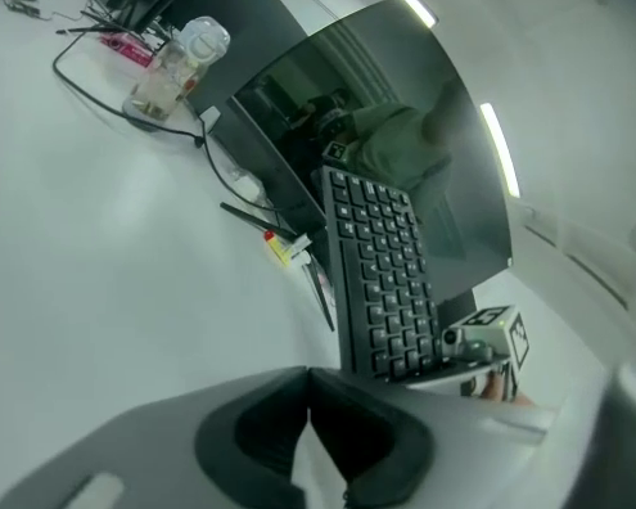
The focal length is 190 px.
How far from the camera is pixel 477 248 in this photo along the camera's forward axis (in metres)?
0.367

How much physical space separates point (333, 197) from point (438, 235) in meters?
0.284

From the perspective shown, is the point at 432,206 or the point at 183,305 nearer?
the point at 183,305

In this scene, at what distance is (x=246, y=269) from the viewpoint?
26.8 cm

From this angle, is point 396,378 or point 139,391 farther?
point 396,378

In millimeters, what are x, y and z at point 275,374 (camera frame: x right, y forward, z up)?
(-22, 89, -63)

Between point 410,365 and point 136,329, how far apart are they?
0.229 meters

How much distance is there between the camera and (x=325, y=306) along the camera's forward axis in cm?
41.5

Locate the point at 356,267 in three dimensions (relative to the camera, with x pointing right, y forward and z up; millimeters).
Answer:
(33, 165, -11)

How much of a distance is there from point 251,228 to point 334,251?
228mm

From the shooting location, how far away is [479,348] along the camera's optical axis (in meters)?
0.163

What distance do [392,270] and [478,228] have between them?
32.0 cm

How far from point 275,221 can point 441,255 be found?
37.3 centimetres

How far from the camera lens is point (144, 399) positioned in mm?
82

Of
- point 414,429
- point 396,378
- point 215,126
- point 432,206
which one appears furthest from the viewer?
point 215,126

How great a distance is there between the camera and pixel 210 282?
197 millimetres

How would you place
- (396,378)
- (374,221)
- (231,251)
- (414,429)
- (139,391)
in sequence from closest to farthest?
1. (414,429)
2. (139,391)
3. (396,378)
4. (374,221)
5. (231,251)

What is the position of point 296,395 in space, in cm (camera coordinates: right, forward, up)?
(-1.1, 8.8, -7.5)

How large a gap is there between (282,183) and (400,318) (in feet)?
1.063

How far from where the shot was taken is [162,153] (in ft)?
0.740

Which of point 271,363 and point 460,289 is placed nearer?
point 271,363

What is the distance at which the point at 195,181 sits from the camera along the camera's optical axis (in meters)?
0.269

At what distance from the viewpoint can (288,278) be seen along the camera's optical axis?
14.31 inches
